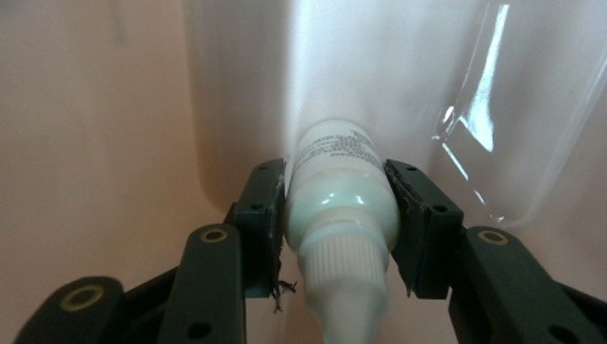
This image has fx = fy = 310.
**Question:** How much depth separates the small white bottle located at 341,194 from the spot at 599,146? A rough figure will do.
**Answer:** 36 mm.

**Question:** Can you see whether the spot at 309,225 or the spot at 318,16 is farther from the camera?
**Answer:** The spot at 318,16.

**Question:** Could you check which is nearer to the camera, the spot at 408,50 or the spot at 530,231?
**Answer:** The spot at 408,50.

